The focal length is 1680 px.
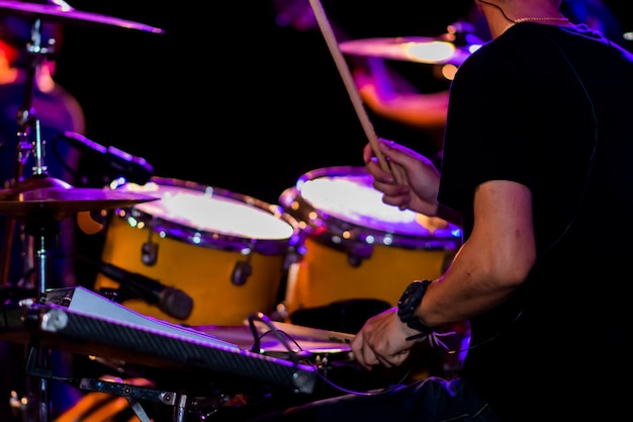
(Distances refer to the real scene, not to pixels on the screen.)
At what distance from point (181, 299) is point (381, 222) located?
194 cm

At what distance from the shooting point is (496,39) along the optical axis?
329cm

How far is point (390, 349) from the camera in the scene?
343 centimetres

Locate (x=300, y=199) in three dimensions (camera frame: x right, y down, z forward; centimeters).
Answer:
(-6, -4, 660)

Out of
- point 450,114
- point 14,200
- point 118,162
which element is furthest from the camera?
point 118,162

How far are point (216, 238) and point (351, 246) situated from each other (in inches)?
23.6

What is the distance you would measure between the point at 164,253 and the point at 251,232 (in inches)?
22.8

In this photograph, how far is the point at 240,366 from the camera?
7.87 feet

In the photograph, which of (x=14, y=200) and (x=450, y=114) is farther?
(x=14, y=200)

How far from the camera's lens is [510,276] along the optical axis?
3041 mm

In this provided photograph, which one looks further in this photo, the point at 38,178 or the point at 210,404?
the point at 38,178

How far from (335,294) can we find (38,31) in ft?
5.01

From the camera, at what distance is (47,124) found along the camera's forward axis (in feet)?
24.2

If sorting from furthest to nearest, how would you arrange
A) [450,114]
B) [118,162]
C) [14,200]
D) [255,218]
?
[255,218] → [118,162] → [14,200] → [450,114]

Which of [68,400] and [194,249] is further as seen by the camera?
[68,400]

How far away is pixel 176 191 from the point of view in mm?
6801

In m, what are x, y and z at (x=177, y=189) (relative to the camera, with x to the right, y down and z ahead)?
(-0.57, -0.09, 6.86)

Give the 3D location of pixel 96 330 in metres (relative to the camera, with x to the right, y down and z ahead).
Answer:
(-0.30, 0.16, 2.28)

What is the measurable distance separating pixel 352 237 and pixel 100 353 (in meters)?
3.17

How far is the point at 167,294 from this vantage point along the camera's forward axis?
4.55 metres

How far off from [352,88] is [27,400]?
217cm

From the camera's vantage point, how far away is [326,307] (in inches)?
216

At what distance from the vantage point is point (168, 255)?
19.0ft
